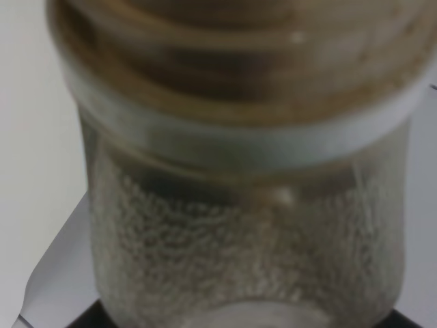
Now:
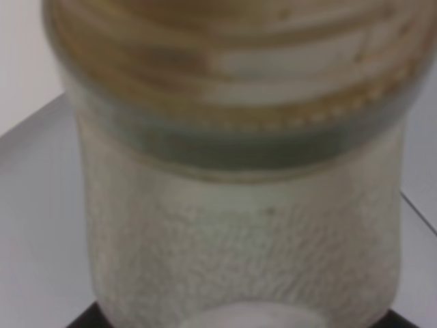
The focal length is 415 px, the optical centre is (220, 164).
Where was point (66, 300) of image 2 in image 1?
out of view
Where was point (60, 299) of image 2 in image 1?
out of view
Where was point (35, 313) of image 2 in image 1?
out of view
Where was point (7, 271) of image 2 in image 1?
out of view
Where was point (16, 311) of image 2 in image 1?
out of view
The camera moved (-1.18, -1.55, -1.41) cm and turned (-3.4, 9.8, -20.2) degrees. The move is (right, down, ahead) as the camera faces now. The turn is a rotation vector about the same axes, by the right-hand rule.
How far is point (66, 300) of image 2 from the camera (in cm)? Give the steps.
Match in image 1: out of view, so can't triangulate
Depth by eye: about 36.5 cm
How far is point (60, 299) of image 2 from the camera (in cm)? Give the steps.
Match in image 1: out of view, so can't triangulate
Depth by eye: about 36.6 cm
